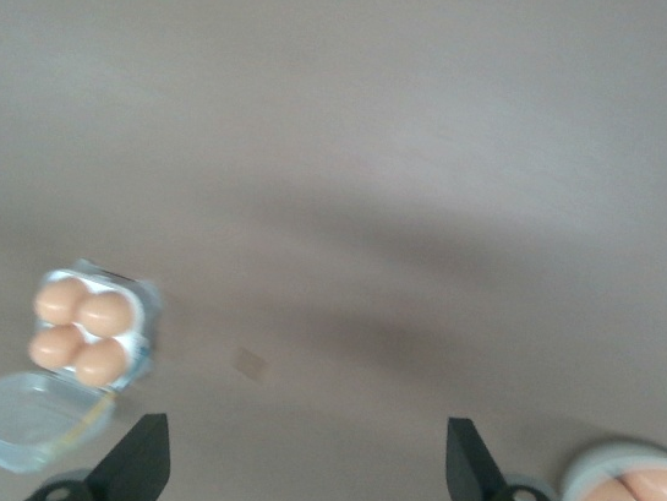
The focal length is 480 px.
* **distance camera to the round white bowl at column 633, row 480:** 34 centimetres
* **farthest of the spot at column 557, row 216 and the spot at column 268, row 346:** the spot at column 268, row 346
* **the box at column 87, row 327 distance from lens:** 41 centimetres
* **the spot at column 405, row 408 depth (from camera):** 40 centimetres
